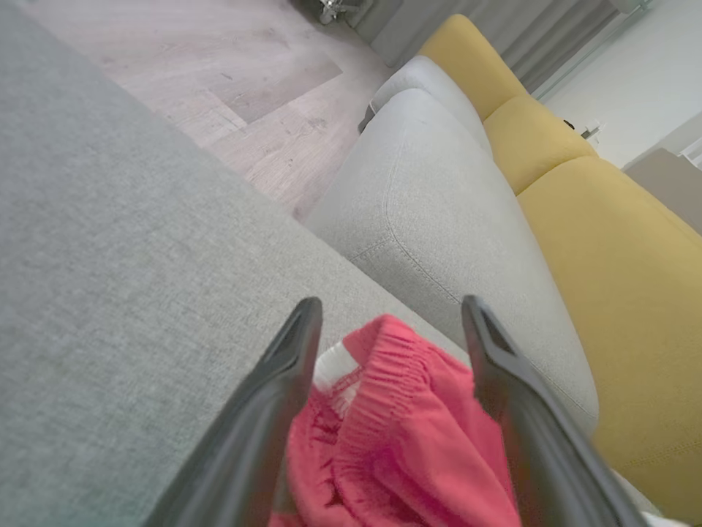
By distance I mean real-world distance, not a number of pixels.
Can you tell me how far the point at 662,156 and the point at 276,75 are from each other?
5.141 ft

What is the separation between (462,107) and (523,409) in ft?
6.21

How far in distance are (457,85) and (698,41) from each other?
1.28 meters

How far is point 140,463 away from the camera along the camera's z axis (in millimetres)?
103

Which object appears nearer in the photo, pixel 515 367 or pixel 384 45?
pixel 515 367

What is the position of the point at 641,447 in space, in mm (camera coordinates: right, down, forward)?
(491, 312, 530)

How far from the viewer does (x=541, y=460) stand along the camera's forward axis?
58 mm

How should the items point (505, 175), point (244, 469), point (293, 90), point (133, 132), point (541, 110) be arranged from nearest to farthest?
point (244, 469)
point (133, 132)
point (293, 90)
point (505, 175)
point (541, 110)

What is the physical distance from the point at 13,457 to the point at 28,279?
0.05 m

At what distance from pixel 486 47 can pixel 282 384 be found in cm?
275.5

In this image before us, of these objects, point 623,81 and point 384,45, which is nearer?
point 623,81

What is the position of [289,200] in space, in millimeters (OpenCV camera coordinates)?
(-153, -160, 945)

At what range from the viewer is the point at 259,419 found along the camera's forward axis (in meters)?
0.07

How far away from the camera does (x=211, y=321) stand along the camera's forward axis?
0.485ft

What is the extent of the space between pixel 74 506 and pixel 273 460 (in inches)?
2.42

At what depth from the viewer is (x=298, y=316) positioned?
9.7cm

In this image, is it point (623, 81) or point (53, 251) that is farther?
point (623, 81)

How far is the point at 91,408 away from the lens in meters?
0.10

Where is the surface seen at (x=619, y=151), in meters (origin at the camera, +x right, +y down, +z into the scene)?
(1.259, -0.531, 1.556)

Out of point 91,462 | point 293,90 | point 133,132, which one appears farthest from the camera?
point 293,90

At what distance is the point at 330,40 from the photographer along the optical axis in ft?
7.19

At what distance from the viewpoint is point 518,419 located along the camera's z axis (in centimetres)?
6.4

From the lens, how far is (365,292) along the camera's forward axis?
10.29 inches
